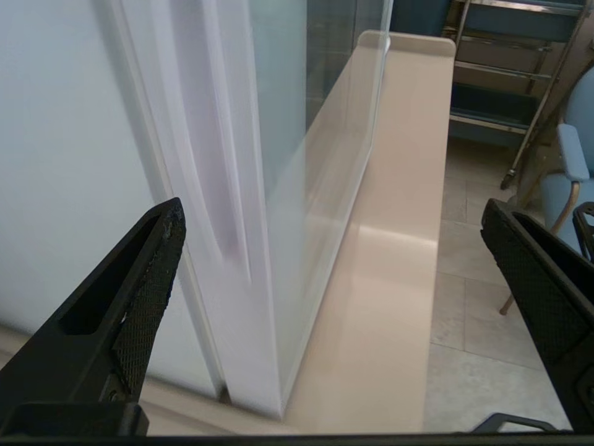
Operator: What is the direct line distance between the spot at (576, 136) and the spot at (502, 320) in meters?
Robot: Straight line: 0.65 m.
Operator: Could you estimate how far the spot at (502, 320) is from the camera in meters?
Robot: 1.41 m.
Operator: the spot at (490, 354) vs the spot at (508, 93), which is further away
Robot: I think the spot at (508, 93).
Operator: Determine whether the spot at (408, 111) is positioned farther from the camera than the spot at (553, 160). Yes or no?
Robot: No
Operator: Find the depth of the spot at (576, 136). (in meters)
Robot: Close to 1.22 m.
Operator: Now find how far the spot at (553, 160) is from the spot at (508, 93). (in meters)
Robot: approx 0.65 m
